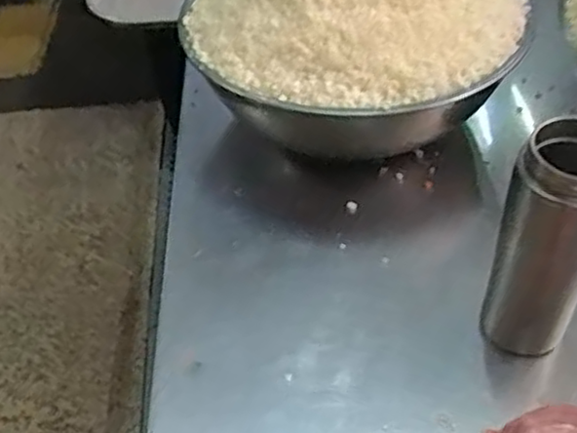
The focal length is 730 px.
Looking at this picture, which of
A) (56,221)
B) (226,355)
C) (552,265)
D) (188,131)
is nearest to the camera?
(552,265)

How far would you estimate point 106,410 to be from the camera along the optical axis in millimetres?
1522

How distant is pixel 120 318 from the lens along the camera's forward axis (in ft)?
5.70

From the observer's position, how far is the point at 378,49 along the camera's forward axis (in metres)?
0.58

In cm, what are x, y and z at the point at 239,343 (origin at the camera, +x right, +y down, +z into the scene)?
(-3.8, 9.7, 55.6)

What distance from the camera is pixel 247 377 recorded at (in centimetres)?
53.5

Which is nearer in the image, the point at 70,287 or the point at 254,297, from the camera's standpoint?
the point at 254,297

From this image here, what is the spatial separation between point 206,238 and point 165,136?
66.85 inches

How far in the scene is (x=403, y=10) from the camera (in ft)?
1.89

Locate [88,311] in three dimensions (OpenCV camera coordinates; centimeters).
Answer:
(-48.0, 22.8, 174.7)

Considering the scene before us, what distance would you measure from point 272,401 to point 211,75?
27.3 cm

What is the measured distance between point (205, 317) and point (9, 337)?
120.4 centimetres

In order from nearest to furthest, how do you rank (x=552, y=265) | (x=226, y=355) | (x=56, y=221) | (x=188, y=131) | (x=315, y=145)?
(x=552, y=265)
(x=226, y=355)
(x=315, y=145)
(x=188, y=131)
(x=56, y=221)

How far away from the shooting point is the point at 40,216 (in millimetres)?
2014

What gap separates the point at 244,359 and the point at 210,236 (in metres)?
0.15

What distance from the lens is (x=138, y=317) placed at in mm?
1729

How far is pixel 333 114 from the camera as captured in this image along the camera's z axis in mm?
563

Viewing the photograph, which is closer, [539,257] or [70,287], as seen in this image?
[539,257]

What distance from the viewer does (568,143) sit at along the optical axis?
0.45m

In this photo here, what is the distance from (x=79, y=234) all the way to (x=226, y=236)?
1.36 m

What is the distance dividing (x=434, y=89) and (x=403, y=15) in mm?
67

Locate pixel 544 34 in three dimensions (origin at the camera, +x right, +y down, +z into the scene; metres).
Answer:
(0.232, -0.165, 0.662)
